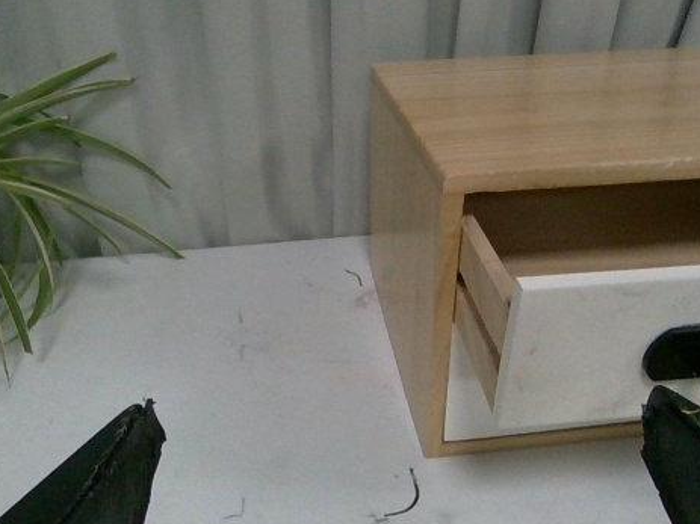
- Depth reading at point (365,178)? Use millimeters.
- 643 mm
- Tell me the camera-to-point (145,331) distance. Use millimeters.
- 537 mm
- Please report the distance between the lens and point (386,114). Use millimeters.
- 466 mm
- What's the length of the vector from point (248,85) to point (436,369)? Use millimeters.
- 345 mm
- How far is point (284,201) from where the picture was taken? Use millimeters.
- 650 mm
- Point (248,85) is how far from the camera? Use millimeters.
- 574 mm
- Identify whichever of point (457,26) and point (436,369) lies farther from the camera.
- Point (457,26)
